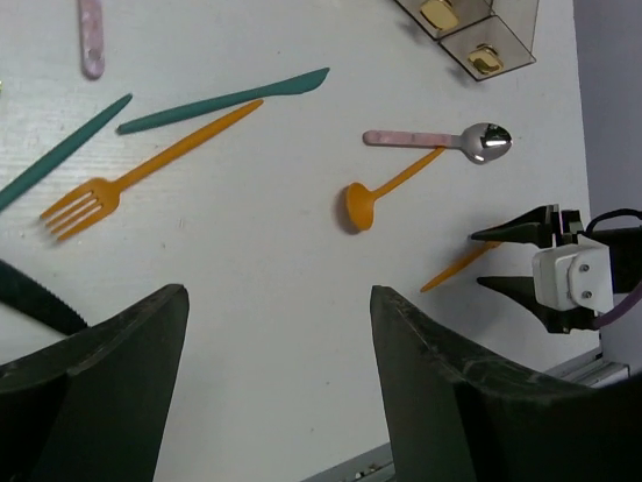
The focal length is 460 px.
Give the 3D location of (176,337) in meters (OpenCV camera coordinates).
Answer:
(-0.044, 0.029, 0.136)

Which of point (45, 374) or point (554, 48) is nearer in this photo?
point (45, 374)

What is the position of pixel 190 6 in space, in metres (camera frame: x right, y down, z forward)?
(-0.091, -0.162, 0.310)

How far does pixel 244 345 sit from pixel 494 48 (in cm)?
38.6

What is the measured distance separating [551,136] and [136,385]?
0.673 metres

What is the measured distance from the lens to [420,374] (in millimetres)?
93

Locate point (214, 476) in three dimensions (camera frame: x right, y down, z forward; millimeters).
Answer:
(-73, 162, 307)

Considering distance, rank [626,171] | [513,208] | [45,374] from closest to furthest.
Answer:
1. [45,374]
2. [513,208]
3. [626,171]

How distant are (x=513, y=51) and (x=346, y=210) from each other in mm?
253

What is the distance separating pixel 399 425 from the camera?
0.111m

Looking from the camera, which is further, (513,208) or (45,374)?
(513,208)

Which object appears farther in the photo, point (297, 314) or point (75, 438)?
point (297, 314)

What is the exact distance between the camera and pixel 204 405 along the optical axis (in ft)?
0.997

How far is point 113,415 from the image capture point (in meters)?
0.089

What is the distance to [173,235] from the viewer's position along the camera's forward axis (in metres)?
0.296

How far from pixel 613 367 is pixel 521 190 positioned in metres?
0.369

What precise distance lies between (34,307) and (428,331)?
0.732ft

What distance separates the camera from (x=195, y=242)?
306mm

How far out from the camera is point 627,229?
0.403m

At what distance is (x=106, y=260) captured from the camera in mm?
268

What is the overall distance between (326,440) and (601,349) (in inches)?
23.16

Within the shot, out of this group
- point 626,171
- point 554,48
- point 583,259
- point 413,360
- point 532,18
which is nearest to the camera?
point 413,360

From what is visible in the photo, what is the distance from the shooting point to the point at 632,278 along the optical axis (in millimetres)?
388
